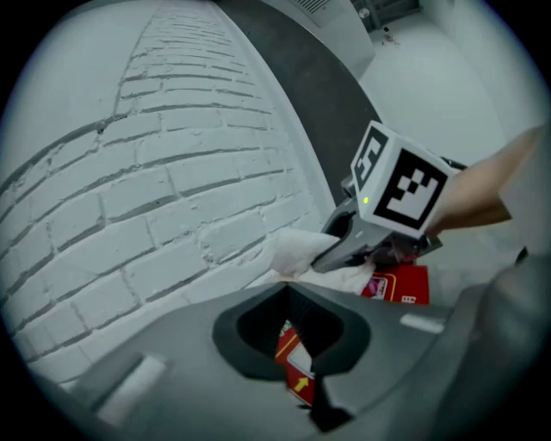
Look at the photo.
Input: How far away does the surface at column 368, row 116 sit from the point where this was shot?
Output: 22.2 cm
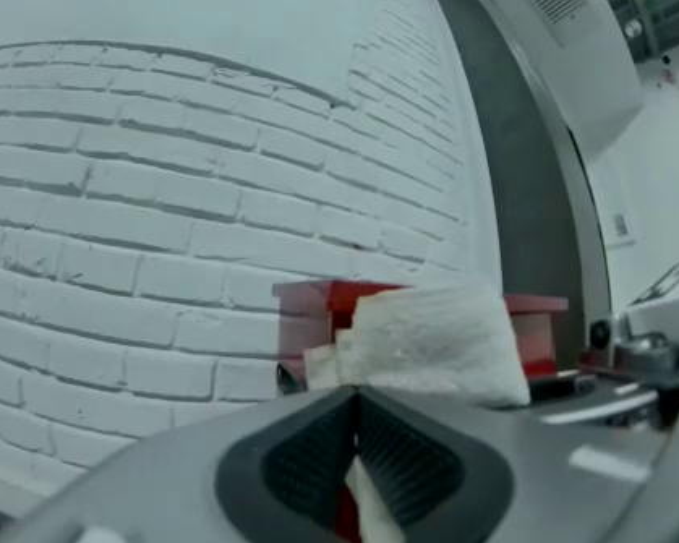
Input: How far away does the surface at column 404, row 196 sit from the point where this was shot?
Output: 49.3 cm
